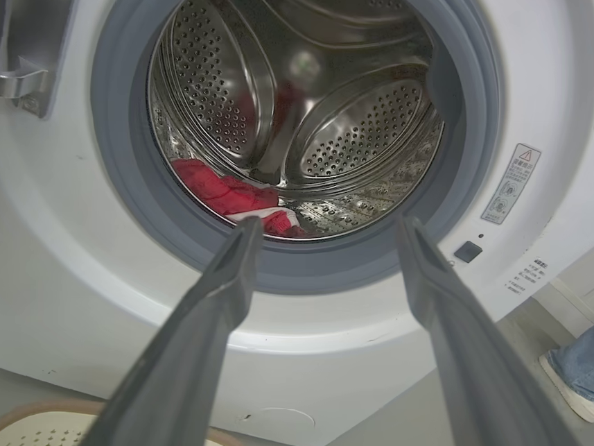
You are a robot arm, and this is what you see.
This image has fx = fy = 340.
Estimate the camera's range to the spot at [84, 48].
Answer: Somewhere near 25.7 centimeters.
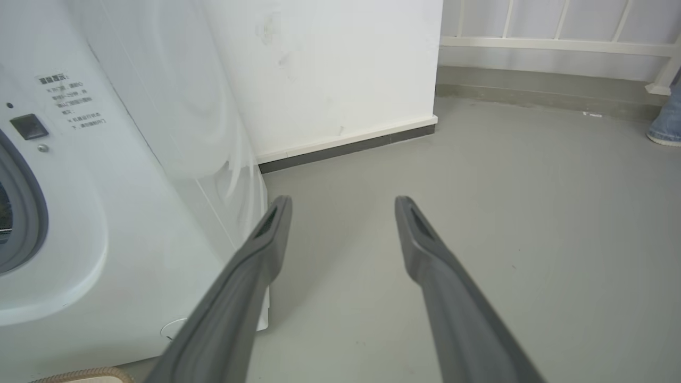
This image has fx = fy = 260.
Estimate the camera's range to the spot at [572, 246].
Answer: Somewhere near 60.3 centimeters.
